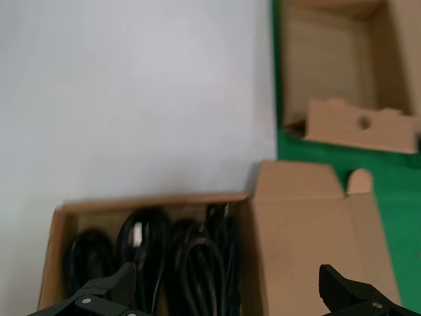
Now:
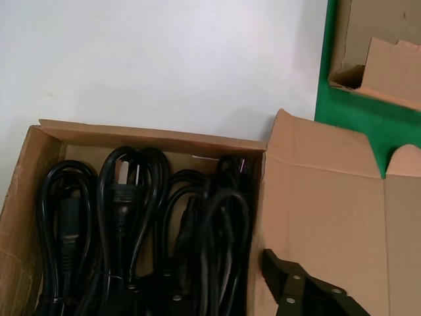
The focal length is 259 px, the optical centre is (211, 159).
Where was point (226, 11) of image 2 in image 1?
[195, 81]
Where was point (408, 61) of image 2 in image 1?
[338, 112]
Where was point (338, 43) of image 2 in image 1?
[286, 98]
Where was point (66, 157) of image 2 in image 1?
[78, 226]
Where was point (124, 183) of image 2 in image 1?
[135, 242]
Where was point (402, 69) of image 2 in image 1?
[335, 118]
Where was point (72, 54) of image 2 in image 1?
[70, 135]
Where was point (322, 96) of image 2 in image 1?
[280, 140]
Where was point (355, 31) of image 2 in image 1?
[297, 84]
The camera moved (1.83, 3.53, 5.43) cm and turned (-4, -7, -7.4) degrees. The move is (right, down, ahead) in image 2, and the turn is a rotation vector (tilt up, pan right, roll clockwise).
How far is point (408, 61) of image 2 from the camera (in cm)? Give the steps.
In image 1: (338, 112)
Lens distortion: small
Without the rotation = (338, 112) rotated by (4, 7, 7.4) degrees = (389, 109)
Disparity in y = 109 - 61 = 48 px
Pixels from centre = 109 - 159 = -50 px
Depth = (focal length * move down - pixels from centre * move ahead) / disparity = (259 * 3.53 - (-50) * 5.43) / 48 = (914.27 - (-271.5)) / 48 = 1185.77 / 48 = 24.7 cm
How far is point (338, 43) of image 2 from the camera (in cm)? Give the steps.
In image 1: (286, 98)
Lens distortion: small
Without the rotation = (286, 98) rotated by (4, 7, 7.4) degrees = (333, 88)
Disparity in y = 88 - 43 = 45 px
Pixels from centre = 88 - 159 = -71 px
Depth = (focal length * move down - pixels from centre * move ahead) / disparity = (259 * 3.53 - (-71) * 5.43) / 45 = (914.27 - (-385.53)) / 45 = 1299.8 / 45 = 28.9 cm
